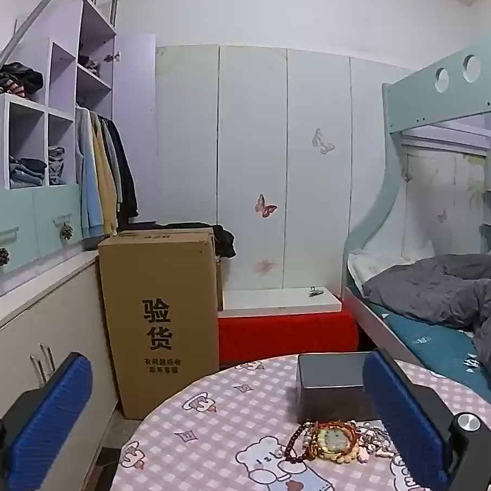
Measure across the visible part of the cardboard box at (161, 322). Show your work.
Physical size: about 44.6 cm
Edge pixels: (107, 327), (217, 317)
Size in pixels = sqrt((217 - 107)^2 + (327 - 317)^2) = 110 px
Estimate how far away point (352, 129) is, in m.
1.800
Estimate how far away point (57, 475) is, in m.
0.763
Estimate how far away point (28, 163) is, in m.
0.964
